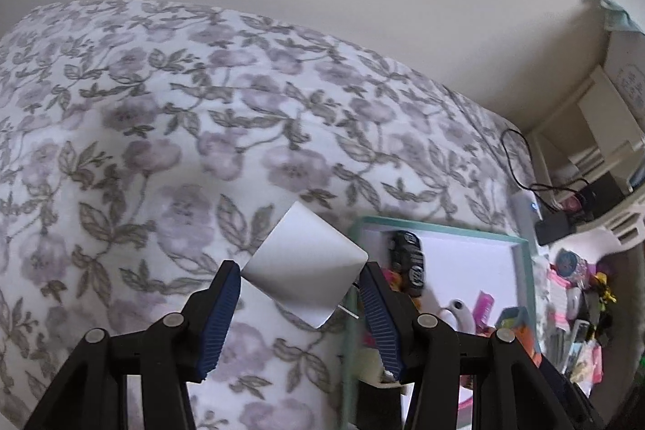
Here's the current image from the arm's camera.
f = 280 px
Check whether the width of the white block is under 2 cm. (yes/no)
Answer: No.
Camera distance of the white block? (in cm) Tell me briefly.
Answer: The white block appears at a camera distance of 11.2 cm.
